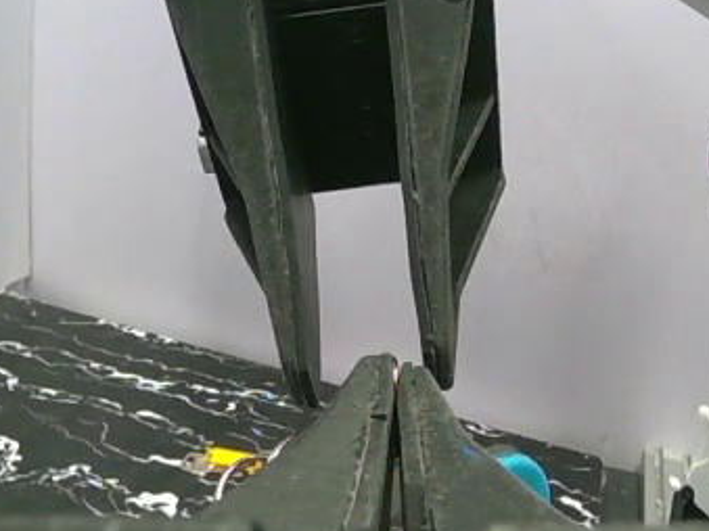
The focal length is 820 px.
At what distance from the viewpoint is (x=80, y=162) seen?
95.2 centimetres

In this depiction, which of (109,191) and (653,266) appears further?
(109,191)

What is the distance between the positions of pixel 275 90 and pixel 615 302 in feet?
2.256

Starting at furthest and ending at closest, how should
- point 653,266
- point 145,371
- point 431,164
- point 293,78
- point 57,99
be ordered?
1. point 57,99
2. point 145,371
3. point 653,266
4. point 293,78
5. point 431,164

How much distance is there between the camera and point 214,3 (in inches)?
6.58

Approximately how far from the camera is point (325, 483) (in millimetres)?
88

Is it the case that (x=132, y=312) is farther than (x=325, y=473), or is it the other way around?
(x=132, y=312)

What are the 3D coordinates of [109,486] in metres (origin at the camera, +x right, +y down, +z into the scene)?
(-0.197, 0.179, 0.672)

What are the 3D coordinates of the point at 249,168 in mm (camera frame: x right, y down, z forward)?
(-21, -19, 165)

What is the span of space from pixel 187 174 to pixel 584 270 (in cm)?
43.7

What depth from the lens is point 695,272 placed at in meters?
0.763

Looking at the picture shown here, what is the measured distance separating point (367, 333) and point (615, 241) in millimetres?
280

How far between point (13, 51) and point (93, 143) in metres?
0.124

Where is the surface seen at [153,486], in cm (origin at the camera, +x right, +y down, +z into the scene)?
(-16.4, 18.1, 67.9)

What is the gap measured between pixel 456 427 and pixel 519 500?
24 millimetres

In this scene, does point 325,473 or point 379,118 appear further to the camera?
point 379,118

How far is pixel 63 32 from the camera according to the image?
91.2 centimetres

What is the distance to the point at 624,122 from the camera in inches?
29.17

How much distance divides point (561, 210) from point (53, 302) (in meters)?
0.622

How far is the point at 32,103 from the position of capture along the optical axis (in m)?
0.951

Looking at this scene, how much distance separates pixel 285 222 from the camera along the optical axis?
16.3 cm

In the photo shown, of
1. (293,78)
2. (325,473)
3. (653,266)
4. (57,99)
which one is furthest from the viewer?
(57,99)

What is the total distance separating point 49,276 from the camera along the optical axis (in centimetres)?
101.5
